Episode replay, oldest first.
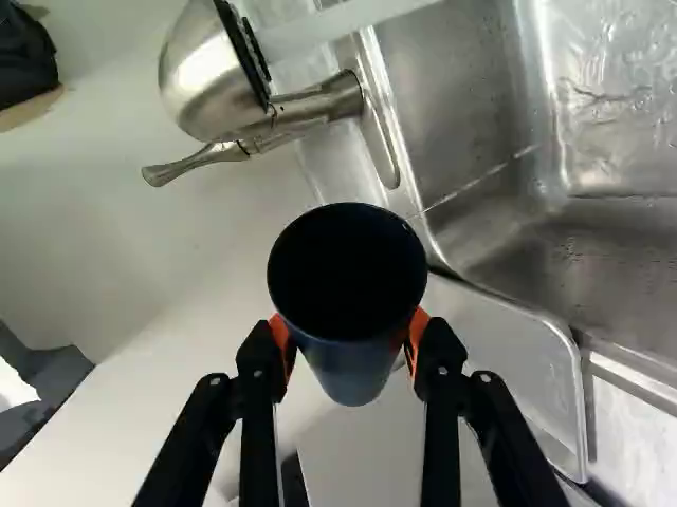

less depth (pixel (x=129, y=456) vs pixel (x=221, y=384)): pixel (x=221, y=384)
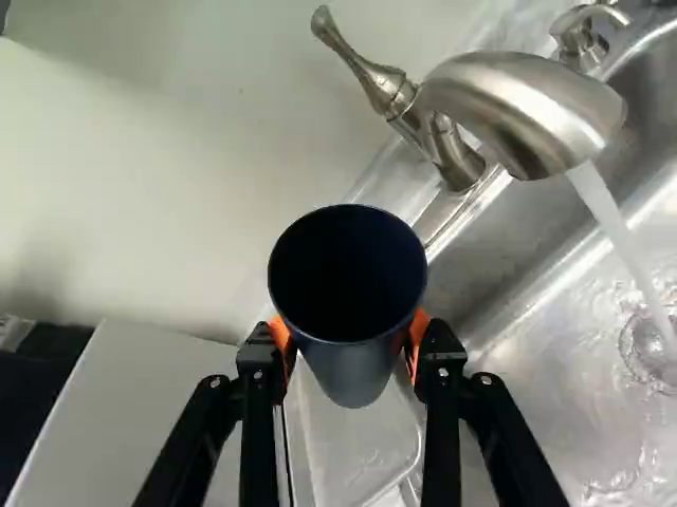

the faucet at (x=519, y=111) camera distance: 12 centimeters
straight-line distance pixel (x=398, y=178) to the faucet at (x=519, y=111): 31 centimeters
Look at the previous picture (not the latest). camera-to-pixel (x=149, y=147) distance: 35 centimeters
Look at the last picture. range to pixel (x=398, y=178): 42 centimeters
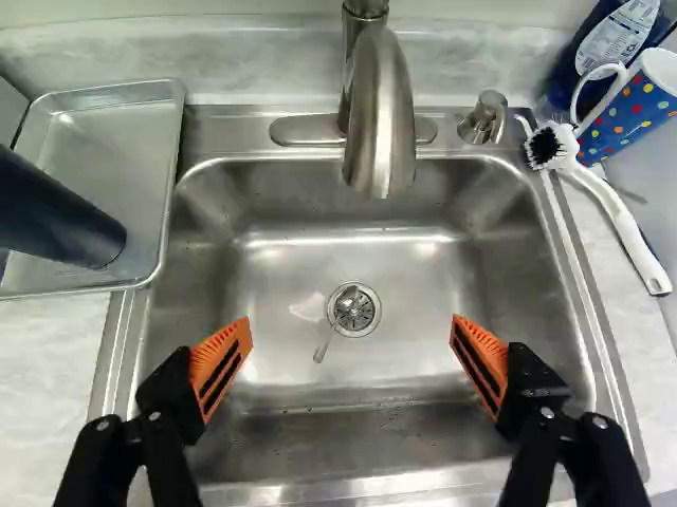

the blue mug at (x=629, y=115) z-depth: 30 centimeters
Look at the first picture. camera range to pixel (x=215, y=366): 45 centimeters
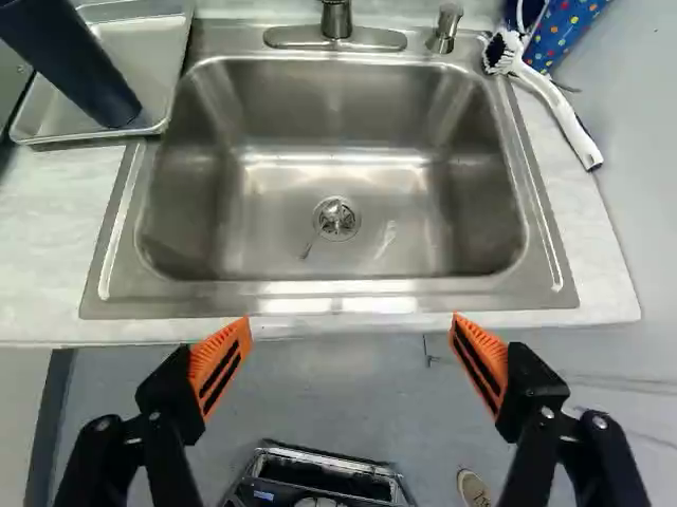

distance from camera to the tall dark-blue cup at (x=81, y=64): 28 centimeters
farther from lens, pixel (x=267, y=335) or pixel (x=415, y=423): pixel (x=415, y=423)
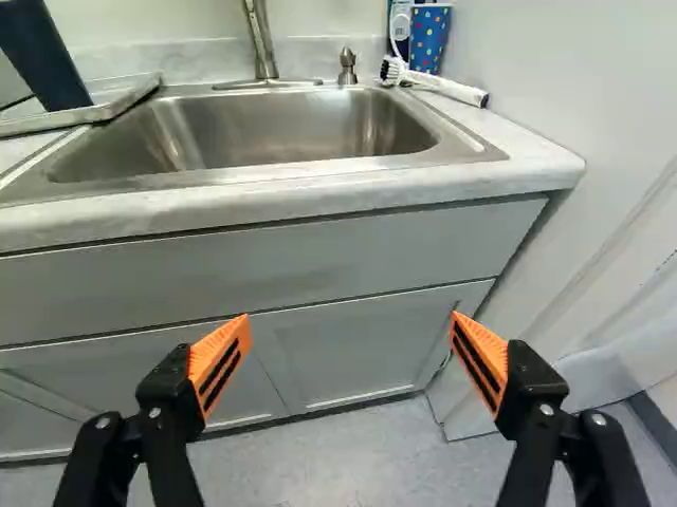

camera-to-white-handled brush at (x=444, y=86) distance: 52 centimeters
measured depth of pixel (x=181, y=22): 57 centimeters
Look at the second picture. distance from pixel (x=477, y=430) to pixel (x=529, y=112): 15 centimeters
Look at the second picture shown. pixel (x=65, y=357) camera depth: 31 centimeters
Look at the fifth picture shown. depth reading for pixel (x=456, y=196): 30 centimeters
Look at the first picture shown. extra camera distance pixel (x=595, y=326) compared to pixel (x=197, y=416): 11 centimeters
